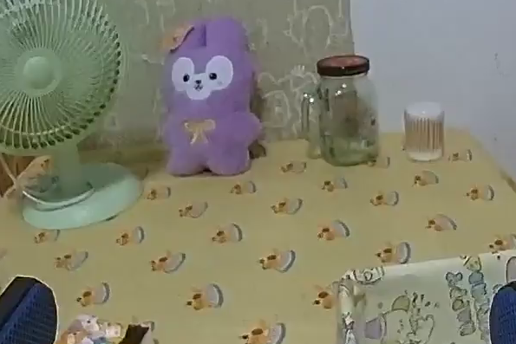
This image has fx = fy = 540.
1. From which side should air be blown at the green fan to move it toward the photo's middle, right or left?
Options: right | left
left
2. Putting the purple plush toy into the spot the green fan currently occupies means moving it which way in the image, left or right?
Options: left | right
left
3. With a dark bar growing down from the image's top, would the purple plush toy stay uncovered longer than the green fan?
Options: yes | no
yes
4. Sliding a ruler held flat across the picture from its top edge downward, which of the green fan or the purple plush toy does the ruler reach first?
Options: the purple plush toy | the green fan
the green fan
